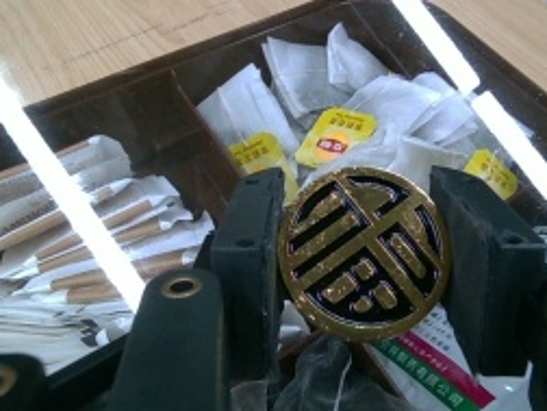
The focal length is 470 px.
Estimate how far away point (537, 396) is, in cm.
7.0
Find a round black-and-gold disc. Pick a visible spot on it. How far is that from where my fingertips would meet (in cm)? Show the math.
Where the fingertips would meet: pixel (353, 199), depth: about 11.2 cm
Round black-and-gold disc: pixel (363, 238), depth: about 8.9 cm
Ahead = object depth - fingertip depth = 8.9 - 11.2 = -2.3 cm
Right of the fingertips: about 0.0 cm
Down from the fingertips: about 0.6 cm
Distance = sqrt(ahead^2 + right^2 + down^2) = sqrt((-2.3)^2 + 0.0^2 + 0.6^2) = 2.4 cm
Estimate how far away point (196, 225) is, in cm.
18.4
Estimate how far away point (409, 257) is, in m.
0.09
